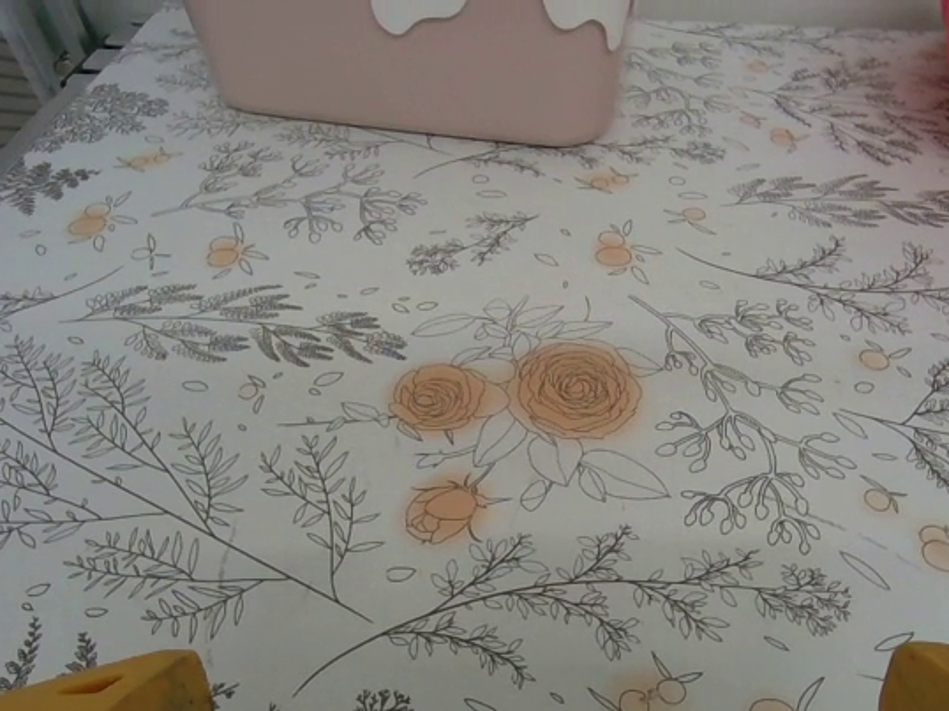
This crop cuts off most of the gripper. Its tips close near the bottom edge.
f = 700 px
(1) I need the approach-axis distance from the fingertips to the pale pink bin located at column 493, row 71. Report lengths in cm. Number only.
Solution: 23.2
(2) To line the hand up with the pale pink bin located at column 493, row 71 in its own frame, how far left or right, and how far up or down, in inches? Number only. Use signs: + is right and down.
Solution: [-0.8, -3.2]
